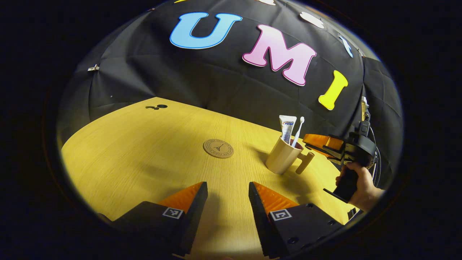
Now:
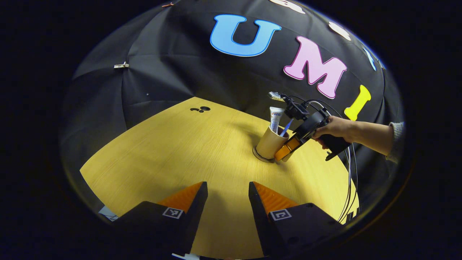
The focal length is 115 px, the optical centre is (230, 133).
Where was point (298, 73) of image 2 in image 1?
[259, 60]
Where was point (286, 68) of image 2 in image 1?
[245, 55]
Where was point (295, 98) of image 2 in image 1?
[260, 87]
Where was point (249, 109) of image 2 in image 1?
[211, 105]
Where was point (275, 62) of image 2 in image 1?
[234, 51]
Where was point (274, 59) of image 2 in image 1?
[233, 48]
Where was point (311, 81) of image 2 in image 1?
[275, 68]
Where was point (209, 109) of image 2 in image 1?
[166, 106]
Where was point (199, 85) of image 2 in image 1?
[160, 84]
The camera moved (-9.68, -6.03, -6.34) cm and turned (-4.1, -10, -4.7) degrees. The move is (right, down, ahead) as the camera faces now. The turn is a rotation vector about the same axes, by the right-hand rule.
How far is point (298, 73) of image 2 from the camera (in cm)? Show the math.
Match in image 1: (259, 60)
Lens distortion: too large to triangulate
Depth by eye ≈ 42.9 cm
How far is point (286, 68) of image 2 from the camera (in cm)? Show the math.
Match in image 1: (245, 55)
Lens distortion: too large to triangulate
Depth by eye ≈ 42.8 cm
